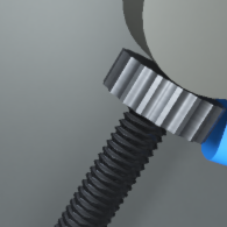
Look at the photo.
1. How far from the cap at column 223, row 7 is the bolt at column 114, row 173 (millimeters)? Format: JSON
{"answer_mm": 41}
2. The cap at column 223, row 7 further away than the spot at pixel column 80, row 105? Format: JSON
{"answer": false}
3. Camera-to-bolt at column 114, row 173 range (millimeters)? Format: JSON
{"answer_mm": 117}
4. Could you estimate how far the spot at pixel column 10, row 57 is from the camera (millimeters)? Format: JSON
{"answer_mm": 123}
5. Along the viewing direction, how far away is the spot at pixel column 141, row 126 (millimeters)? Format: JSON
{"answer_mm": 114}
